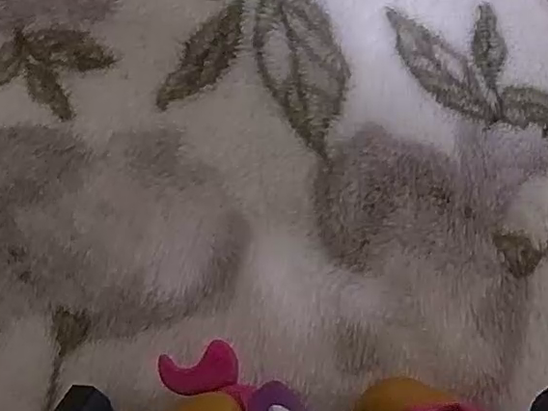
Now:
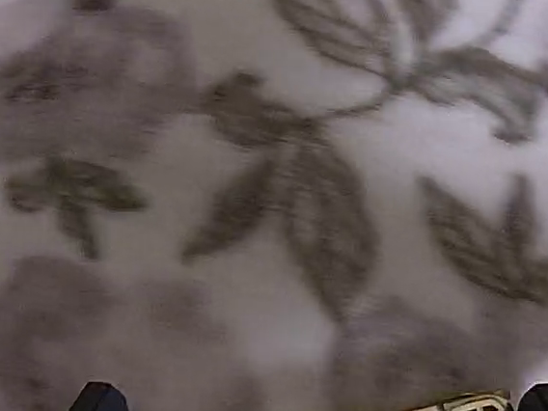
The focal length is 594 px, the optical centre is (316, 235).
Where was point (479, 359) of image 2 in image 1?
[463, 181]
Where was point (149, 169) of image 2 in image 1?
[117, 27]
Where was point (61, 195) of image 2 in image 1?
[30, 64]
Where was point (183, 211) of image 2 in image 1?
[154, 61]
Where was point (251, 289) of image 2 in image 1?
[228, 128]
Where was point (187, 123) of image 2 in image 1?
out of view
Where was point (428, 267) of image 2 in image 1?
[403, 94]
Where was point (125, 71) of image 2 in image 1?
out of view
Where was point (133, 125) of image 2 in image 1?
out of view
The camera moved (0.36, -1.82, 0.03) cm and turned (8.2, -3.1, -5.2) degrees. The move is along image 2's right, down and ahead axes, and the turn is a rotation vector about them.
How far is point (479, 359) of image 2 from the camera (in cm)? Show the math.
Match in image 1: (463, 181)
Lens distortion: too large to triangulate
Depth by eye: about 12.6 cm
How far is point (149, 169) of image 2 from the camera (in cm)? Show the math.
Match in image 1: (117, 27)
Lens distortion: too large to triangulate
Depth by eye: about 13.5 cm
